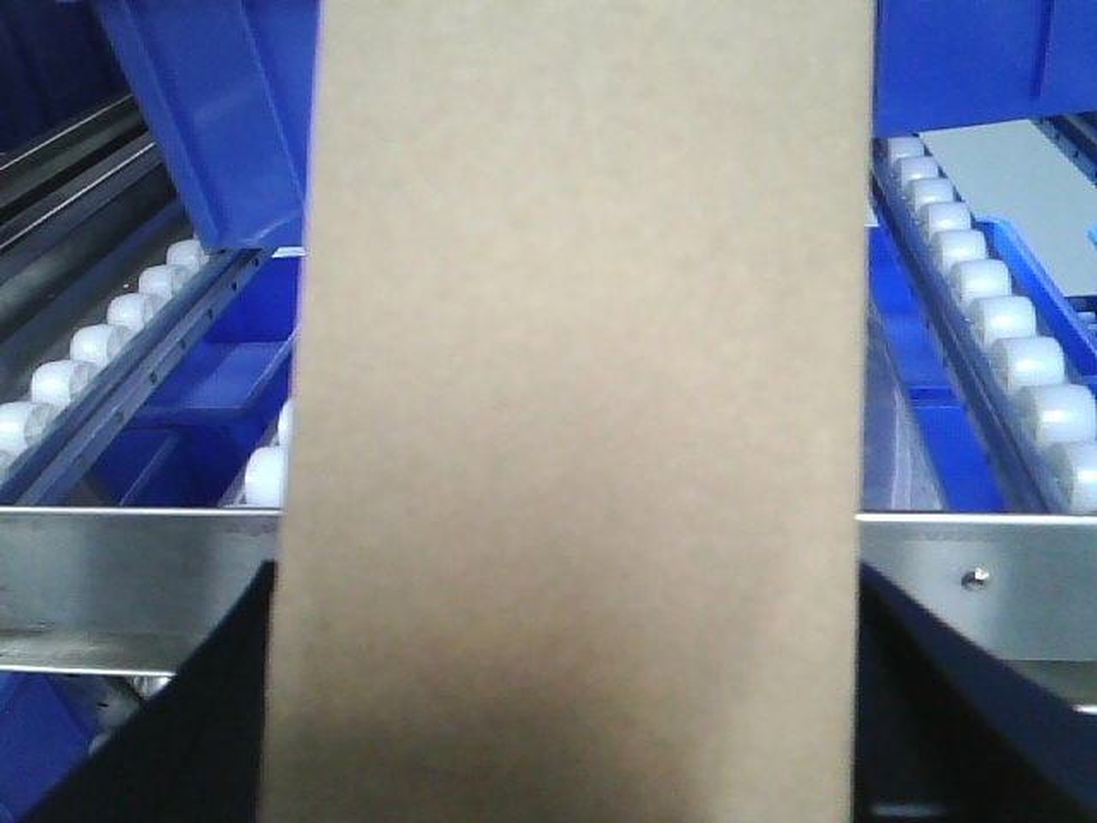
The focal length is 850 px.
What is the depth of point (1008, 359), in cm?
37.6
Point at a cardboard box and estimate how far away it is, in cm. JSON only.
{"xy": [576, 343], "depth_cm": 8.0}
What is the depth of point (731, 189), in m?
0.081
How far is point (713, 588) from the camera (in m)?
0.079
